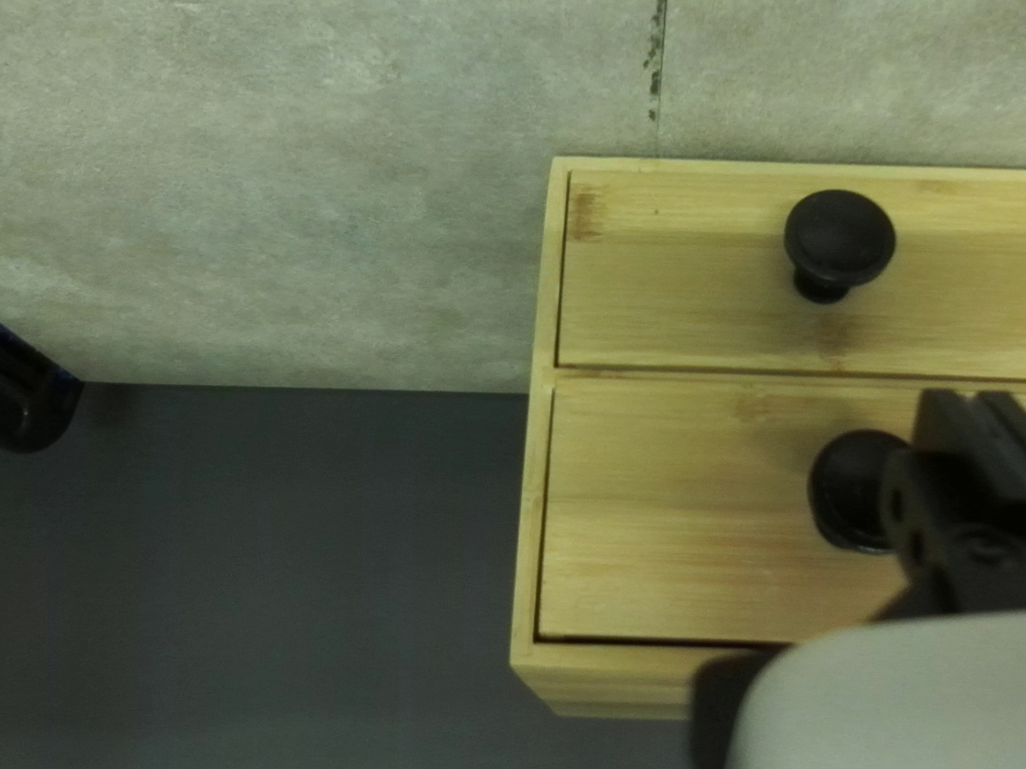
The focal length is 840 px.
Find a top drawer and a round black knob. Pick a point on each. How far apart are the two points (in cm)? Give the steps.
Top drawer: at (677, 289), depth ~ 24.4 cm
Round black knob: at (839, 228), depth ~ 22.9 cm
Offset in the image plane ~ 4.6 cm
Depth offset = 24.4 - 22.9 = 1.5 cm
Total distance = sqrt(offset in the image plane**2 + depth offset**2) = sqrt(4.6**2 + 1.5**2) = 4.8 cm
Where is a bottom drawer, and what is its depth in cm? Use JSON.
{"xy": [687, 556], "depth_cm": 21.5}
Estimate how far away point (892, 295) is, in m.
0.246
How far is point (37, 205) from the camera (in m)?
0.309
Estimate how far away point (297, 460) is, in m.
0.468
